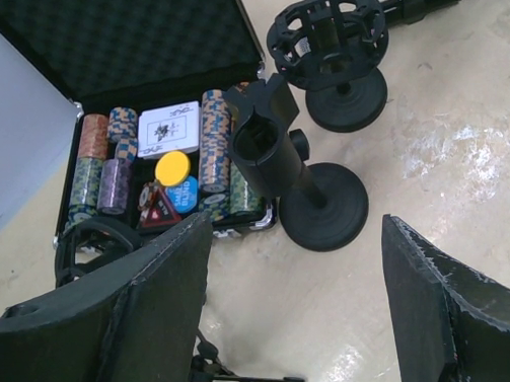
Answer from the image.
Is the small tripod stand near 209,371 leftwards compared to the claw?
yes
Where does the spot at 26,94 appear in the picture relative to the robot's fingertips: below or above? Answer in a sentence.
The spot at 26,94 appears above the robot's fingertips in the picture.
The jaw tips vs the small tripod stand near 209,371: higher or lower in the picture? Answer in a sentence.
The jaw tips are higher in the picture.
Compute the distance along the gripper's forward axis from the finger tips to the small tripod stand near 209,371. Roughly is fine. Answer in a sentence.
It's 2 inches.
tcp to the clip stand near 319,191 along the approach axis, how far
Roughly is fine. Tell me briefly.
Around 9 inches forward.
